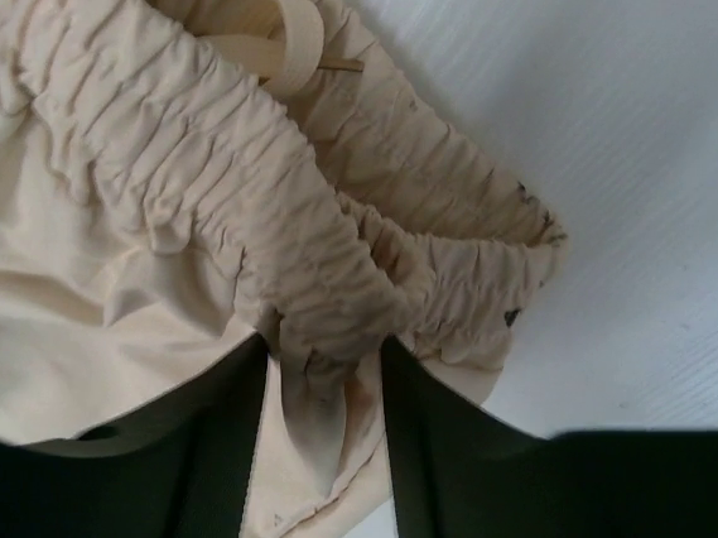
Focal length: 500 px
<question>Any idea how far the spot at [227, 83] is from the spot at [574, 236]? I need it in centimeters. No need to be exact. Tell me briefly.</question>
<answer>Between the spot at [227, 83] and the spot at [574, 236], the distance is 11 centimetres.</answer>
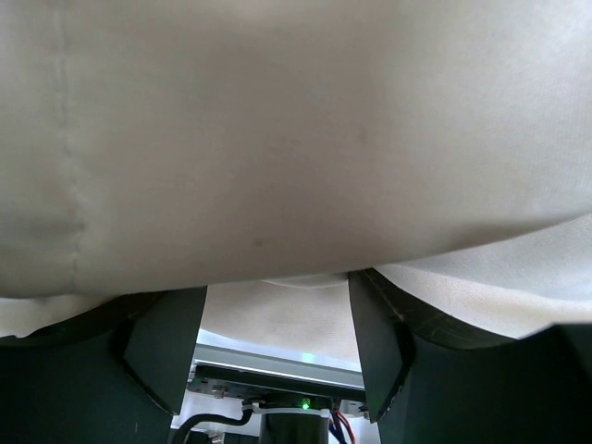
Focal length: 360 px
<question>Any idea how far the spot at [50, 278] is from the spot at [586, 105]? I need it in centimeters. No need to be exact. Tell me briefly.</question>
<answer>Between the spot at [50, 278] and the spot at [586, 105], the distance is 16 centimetres.</answer>
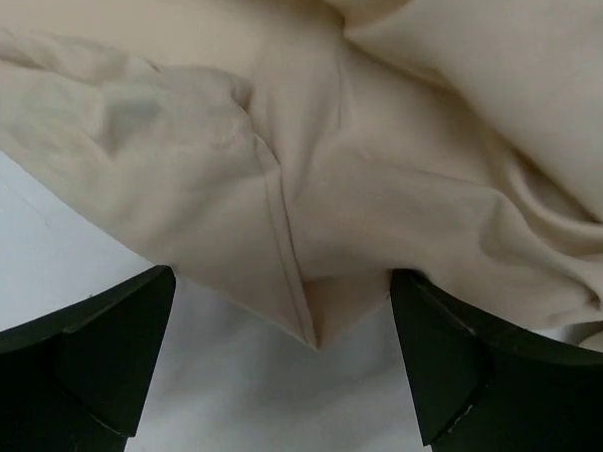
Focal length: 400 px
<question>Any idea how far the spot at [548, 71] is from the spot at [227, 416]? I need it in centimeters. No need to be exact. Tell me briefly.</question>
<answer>Between the spot at [548, 71] and the spot at [227, 416], the distance is 17 centimetres.</answer>
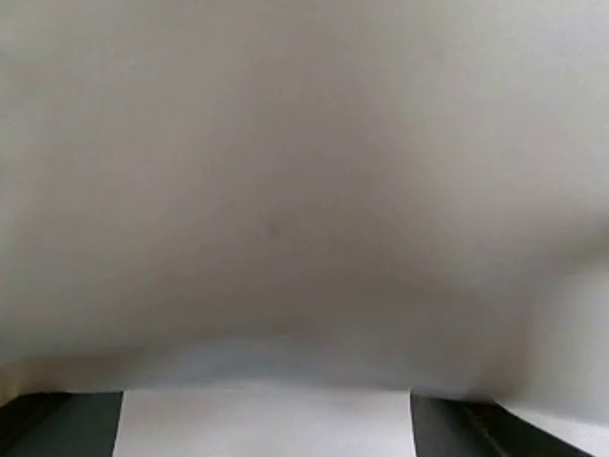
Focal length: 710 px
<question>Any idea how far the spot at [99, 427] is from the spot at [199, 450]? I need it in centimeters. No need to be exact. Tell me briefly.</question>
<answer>Between the spot at [99, 427] and the spot at [199, 450], the distance is 3 centimetres.</answer>
